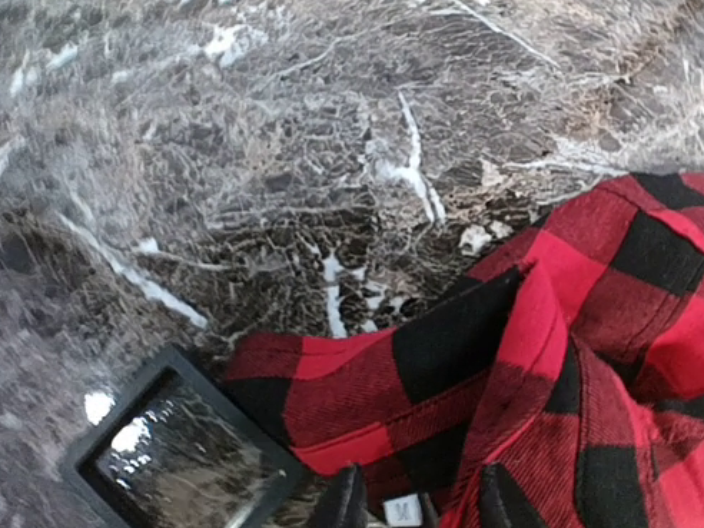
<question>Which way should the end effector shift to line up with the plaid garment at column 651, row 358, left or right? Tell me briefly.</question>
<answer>I'd say right.</answer>
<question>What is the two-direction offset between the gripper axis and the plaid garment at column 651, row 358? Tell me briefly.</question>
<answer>Move the gripper 0.105 m right and 0.039 m down.</answer>
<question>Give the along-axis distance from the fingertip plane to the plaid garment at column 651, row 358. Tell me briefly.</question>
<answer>Approximately 0.087 m.</answer>
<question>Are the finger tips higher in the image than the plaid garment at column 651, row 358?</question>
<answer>No.</answer>
